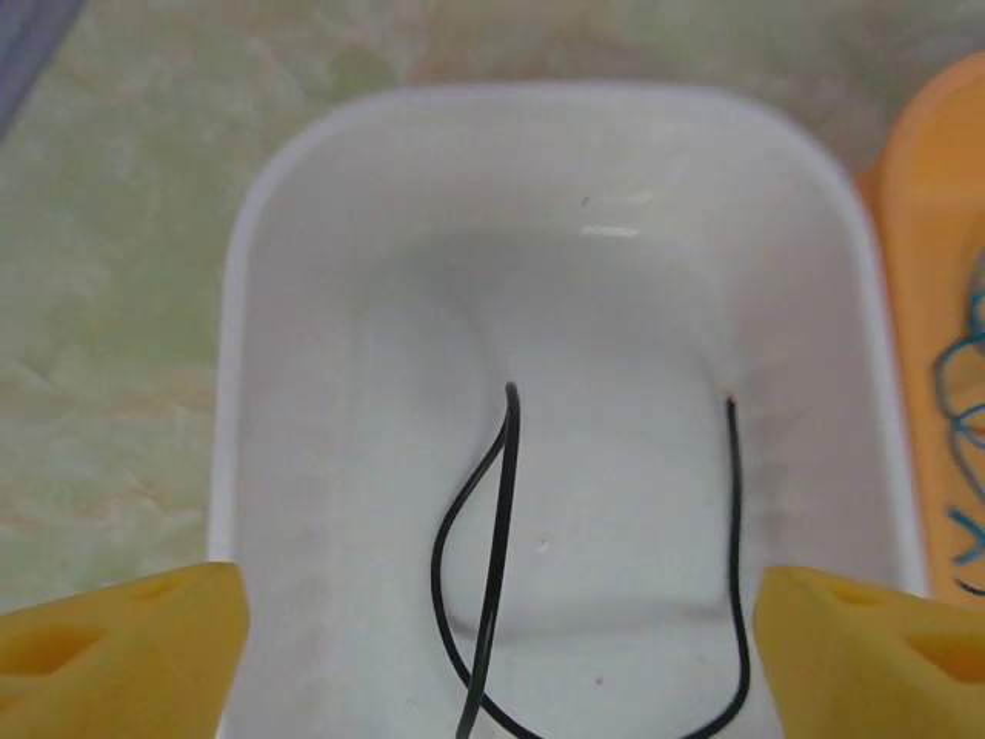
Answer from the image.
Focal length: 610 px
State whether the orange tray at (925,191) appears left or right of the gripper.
right
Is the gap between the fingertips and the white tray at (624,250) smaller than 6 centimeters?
no
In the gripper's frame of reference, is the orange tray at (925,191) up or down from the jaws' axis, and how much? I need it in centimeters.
up 2.3
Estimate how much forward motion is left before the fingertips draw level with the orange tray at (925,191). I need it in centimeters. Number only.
15.4
